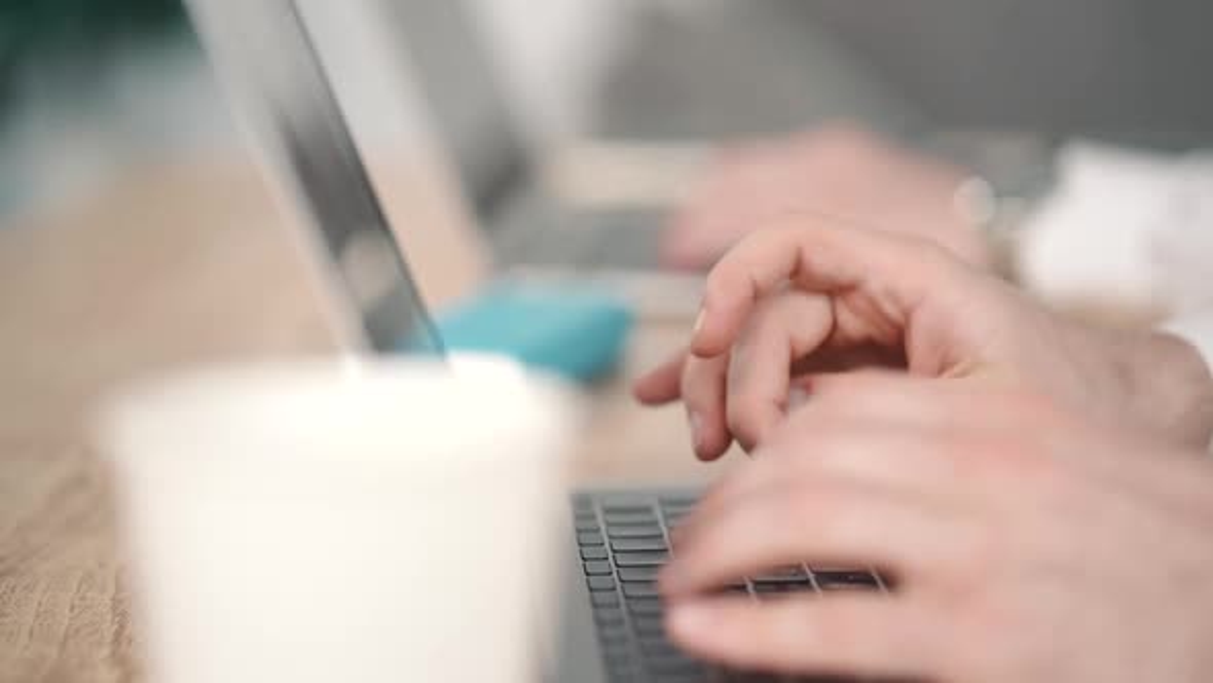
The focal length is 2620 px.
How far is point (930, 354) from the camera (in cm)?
96.8
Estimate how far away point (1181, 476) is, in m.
0.867
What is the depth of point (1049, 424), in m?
0.863
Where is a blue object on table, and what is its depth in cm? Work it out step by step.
Position in the image: (541, 328)
Endpoints: (436, 317), (626, 336)
Apparent size = sqrt((626 - 436)^2 + (336 - 317)^2) = 191 px
Real size: about 9.0 cm
Distance from the camera = focal length * real size / apparent size = 2620 * 9.0 / 191 = 123.5 cm
